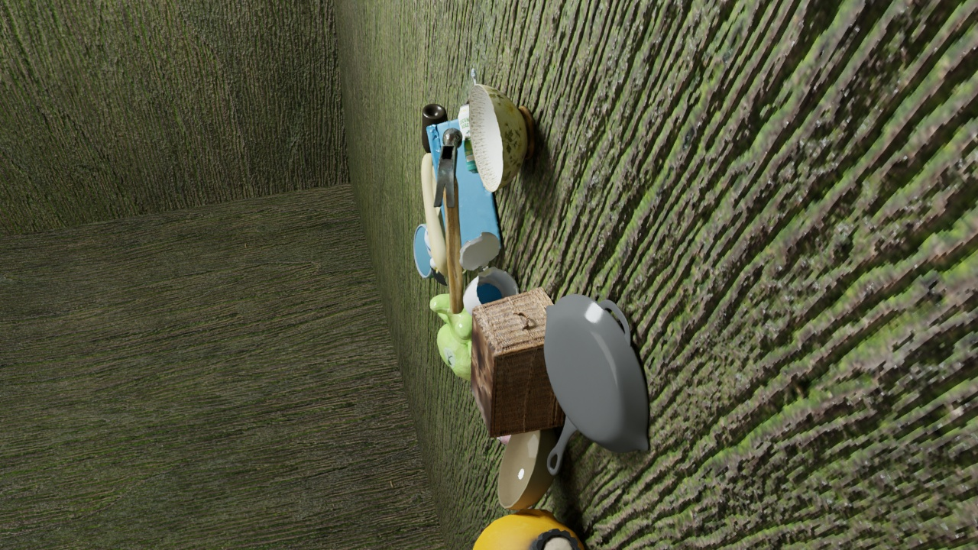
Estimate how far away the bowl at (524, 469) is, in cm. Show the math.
Opposite edges: (530, 431), (522, 509)
Physical span across the view ≈ 12.2 cm
Span in pixels = √((530 - 522)² + (509 - 431)²) = 78 px
Focal length ≈ 700 px
Distance = focal length · physical span / span in pixels = 700 · 12.2 / 78 = 109.5 cm
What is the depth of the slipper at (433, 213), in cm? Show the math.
Opposite edges: (425, 153), (440, 273)
Physical span across the view ≈ 22.7 cm
Span in pixels = √((440 - 425)² + (273 - 153)²) = 121 px
Distance = focal length · physical span / span in pixels = 700 · 22.7 / 121 = 131.3 cm
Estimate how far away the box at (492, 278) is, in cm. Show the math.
Opposite edges: (468, 240), (492, 301)
Physical span across the view ≈ 10.7 cm
Span in pixels = √((492 - 468)² + (301 - 240)²) = 66 px
Distance = focal length · physical span / span in pixels = 700 · 10.7 / 66 = 113.5 cm
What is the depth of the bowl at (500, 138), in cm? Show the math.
Opposite edges: (487, 85), (490, 192)
Physical span across the view ≈ 14.3 cm
Span in pixels = √((490 - 487)² + (192 - 85)²) = 107 px
Distance = focal length · physical span / span in pixels = 700 · 14.3 / 107 = 93.6 cm
